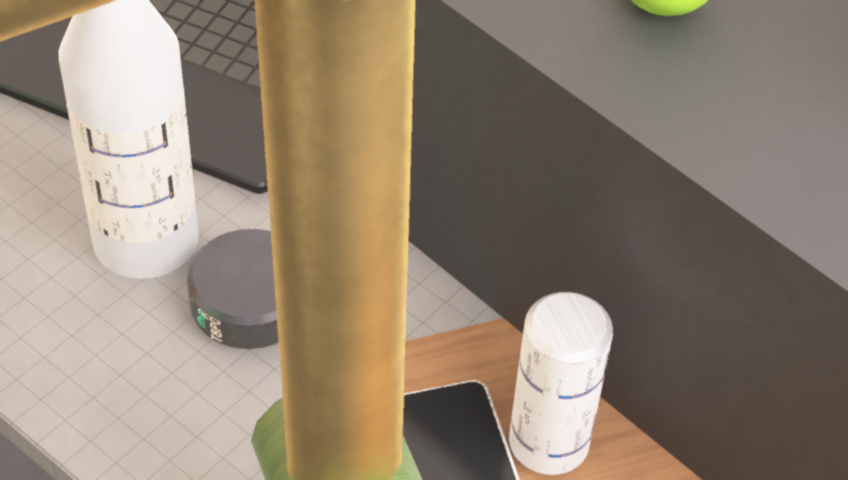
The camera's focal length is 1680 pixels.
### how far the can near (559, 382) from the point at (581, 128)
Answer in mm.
154 millimetres

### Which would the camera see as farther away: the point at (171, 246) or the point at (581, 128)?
The point at (171, 246)

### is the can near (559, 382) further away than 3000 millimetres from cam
No

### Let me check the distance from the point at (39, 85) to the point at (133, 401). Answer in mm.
300 millimetres

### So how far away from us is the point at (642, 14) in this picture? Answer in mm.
1019 millimetres

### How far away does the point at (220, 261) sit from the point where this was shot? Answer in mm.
1157 millimetres

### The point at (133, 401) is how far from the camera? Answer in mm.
1123 millimetres

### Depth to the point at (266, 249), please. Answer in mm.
1165 millimetres

